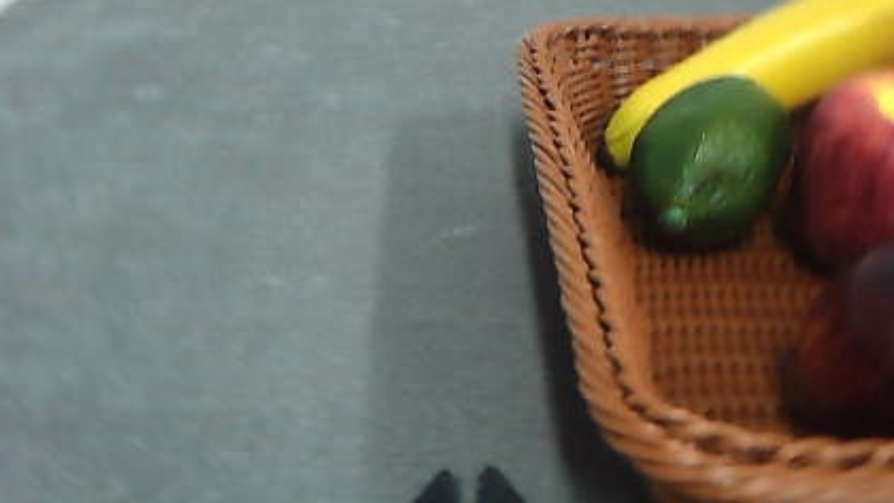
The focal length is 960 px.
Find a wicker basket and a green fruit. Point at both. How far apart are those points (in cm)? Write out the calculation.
Wicker basket: pixel (682, 337), depth ~ 32.5 cm
Green fruit: pixel (712, 156), depth ~ 34.8 cm
Difference in the image plane ~ 6.5 cm
Depth difference = 34.8 - 32.5 = 2.3 cm
Straight-line distance = sqrt(difference in the image plane**2 + depth difference**2) = sqrt(6.5**2 + 2.3**2) = 6.9 cm
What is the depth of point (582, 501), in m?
0.279
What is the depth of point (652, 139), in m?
0.363
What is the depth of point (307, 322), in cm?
34.9
